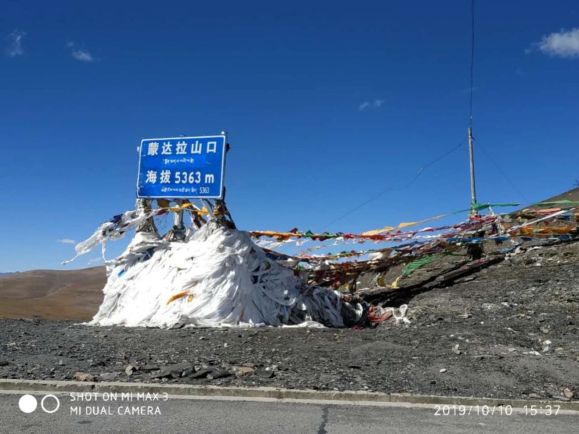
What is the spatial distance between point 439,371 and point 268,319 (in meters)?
5.21

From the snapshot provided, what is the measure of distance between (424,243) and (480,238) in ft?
5.04

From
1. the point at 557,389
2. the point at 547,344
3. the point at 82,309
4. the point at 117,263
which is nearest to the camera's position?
the point at 557,389

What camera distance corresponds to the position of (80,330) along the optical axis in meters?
10.6

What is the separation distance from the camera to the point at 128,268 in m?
12.9

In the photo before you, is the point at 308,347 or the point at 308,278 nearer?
the point at 308,347

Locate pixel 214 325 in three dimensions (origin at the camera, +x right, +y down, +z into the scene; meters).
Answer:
(-1.62, 2.34, 10.70)

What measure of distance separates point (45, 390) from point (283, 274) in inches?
270

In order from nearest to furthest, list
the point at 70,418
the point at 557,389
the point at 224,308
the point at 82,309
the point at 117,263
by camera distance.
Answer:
the point at 70,418, the point at 557,389, the point at 224,308, the point at 117,263, the point at 82,309

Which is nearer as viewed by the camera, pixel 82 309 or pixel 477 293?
pixel 477 293

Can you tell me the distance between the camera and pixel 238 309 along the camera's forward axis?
11.1 metres

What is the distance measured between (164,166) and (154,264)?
2.62 meters

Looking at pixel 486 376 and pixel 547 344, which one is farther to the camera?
pixel 547 344

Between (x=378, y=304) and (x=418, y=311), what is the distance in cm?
190

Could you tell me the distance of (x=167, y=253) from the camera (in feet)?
41.0

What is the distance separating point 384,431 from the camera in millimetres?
4852

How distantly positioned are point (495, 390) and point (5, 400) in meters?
5.89

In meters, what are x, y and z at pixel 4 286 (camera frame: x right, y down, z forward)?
(-19.14, 4.70, 33.25)

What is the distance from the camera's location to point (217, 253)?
11516 mm

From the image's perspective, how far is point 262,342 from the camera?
8.88 m

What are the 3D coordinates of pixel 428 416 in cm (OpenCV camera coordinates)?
(151, 217, 538)

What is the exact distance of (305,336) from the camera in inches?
371

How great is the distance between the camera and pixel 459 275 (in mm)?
13852
